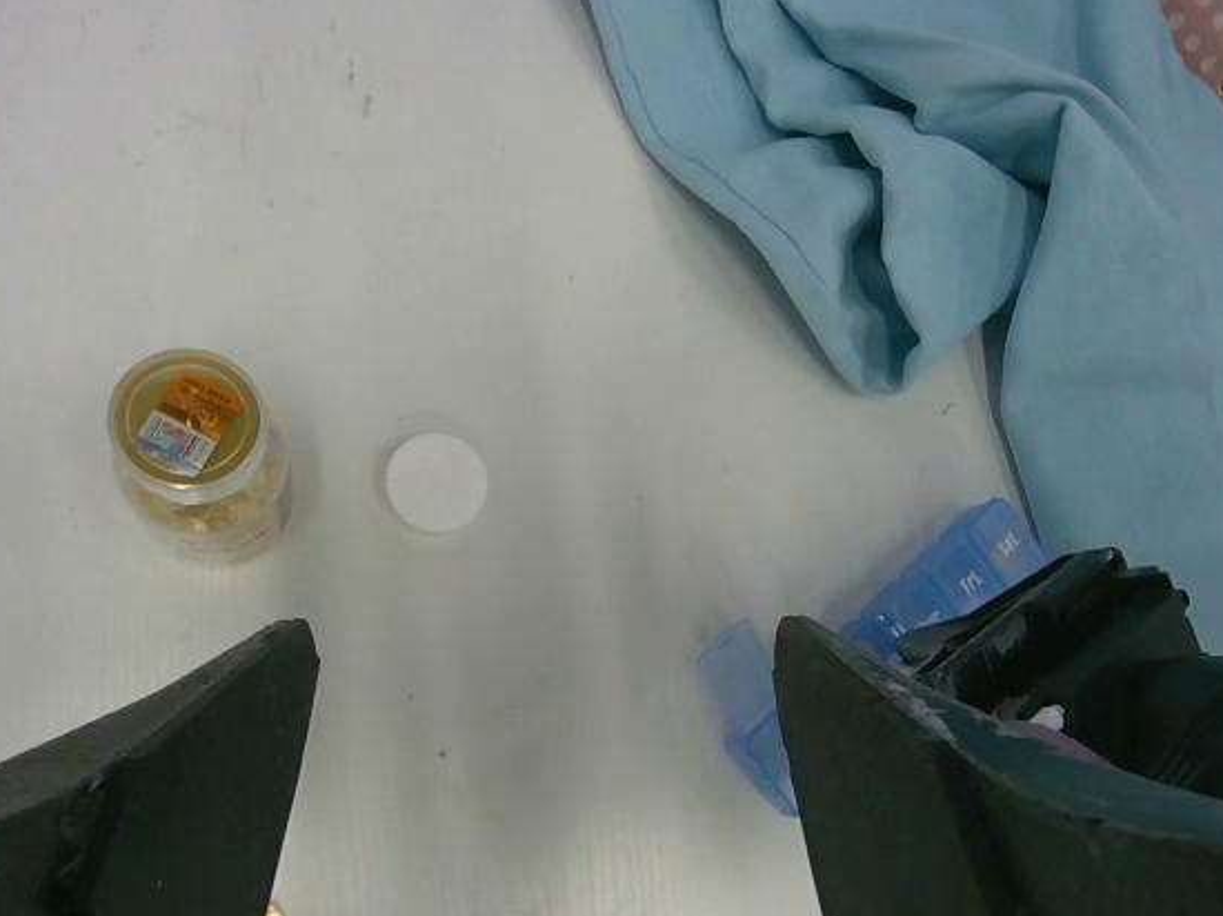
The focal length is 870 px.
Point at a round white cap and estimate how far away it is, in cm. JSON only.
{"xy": [434, 485], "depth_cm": 33.6}
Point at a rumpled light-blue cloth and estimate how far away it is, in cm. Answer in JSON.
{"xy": [941, 172], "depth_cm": 37.4}
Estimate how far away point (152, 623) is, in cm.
30.1
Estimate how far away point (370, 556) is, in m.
0.33
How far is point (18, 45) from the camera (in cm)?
33.2
